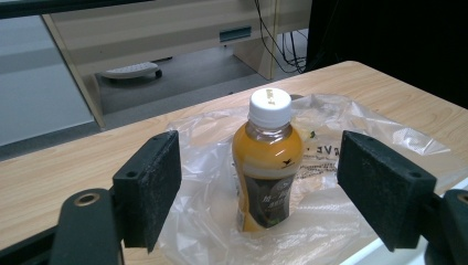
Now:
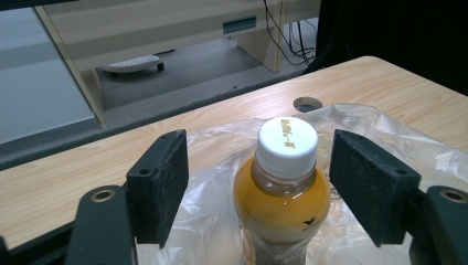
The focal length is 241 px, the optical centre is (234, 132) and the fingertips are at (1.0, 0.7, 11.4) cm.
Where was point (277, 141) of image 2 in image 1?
[263, 101]
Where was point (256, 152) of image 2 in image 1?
[249, 113]
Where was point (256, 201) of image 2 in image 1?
[248, 148]
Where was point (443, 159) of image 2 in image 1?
[399, 135]
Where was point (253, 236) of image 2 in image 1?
[247, 181]
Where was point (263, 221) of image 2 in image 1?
[253, 163]
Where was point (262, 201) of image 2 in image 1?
[252, 147]
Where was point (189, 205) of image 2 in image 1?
[195, 170]
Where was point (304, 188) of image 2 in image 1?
[283, 137]
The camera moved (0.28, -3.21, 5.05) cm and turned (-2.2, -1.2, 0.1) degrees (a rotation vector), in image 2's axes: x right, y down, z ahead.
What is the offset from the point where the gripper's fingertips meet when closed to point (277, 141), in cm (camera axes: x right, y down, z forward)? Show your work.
Match in image 1: (263, 101)
Lens distortion: small
Corrected for the turn = (263, 101) rotated by (2.2, 1.2, -0.1) degrees = (268, 91)
Shift in y = 91 - 141 = -50 px
Pixels from centre = 91 - 132 = -41 px
Depth = (focal length * move down - pixels from centre * move ahead) / shift = (241 * (-3.21) - (-41) * 5.05) / (-50) = (-773.61 - (-207.05)) / (-50) = -566.56 / (-50) = 11.3 cm
Right of the camera = (x - centre x) * depth / focal length = (277 - 234) * 11.3 / 241 = 2.0 cm
Down from the camera = (y - centre y) * depth / focal length = (141 - 132) * 11.3 / 241 = 0.4 cm
From the fingertips = (right, down, depth) - fingertips = (2.0, 0.4, 11.3) - (1.0, 0.7, 11.4) = (1.0, -0.3, -0.1) cm
Between the fingers? yes
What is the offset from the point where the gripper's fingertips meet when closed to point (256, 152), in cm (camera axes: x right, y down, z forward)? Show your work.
Match in image 1: (249, 113)
Lens distortion: small
Corrected for the turn = (249, 113) rotated by (2.2, 1.2, -0.1) degrees = (254, 104)
Shift in y = 104 - 152 = -48 px
Pixels from centre = 104 - 132 = -28 px
Depth = (focal length * move down - pixels from centre * move ahead) / shift = (241 * (-3.21) - (-28) * 5.05) / (-48) = (-773.61 - (-141.4)) / (-48) = -632.21 / (-48) = 13.2 cm
Right of the camera = (x - centre x) * depth / focal length = (256 - 234) * 13.2 / 241 = 1.2 cm
Down from the camera = (y - centre y) * depth / focal length = (152 - 132) * 13.2 / 241 = 1.1 cm
From the fingertips = (right, down, depth) - fingertips = (1.2, 1.1, 13.2) - (1.0, 0.7, 11.4) = (0.2, 0.4, 1.8) cm
Between the fingers? no
